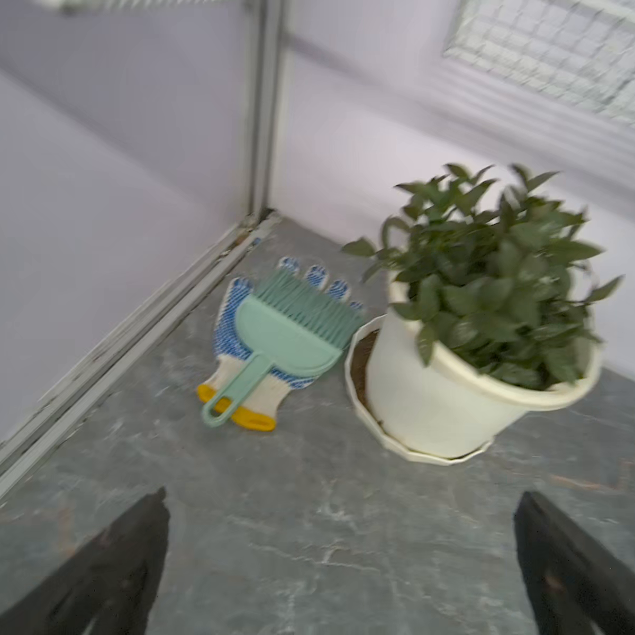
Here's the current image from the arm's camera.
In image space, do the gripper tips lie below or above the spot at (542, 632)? Above.
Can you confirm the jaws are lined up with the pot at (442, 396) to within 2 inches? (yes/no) No.
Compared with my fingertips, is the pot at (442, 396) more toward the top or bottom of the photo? Top.
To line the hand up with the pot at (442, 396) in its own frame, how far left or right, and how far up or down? 3.1 inches to the right; 3.0 inches down.
